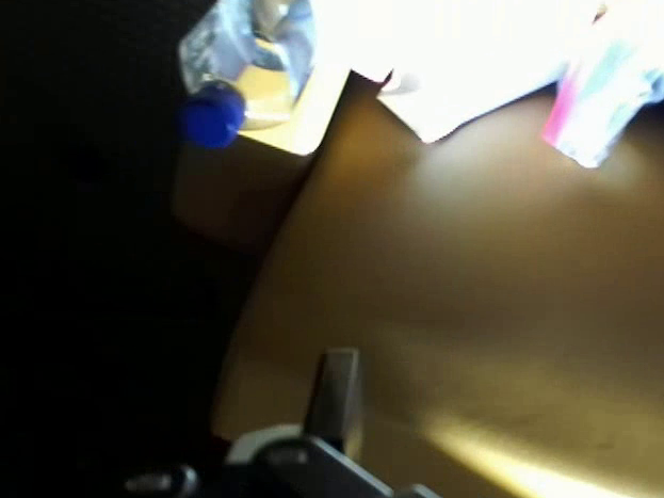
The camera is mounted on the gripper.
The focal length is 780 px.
Q: To grasp the blue cap, what opening width is needed? Give it in centimetres. Leave out the unit.
A: 3.4
Q: If I'm looking through this camera, how far away is the blue cap? Give it in centimetres. Leave out the unit.
A: 42.1
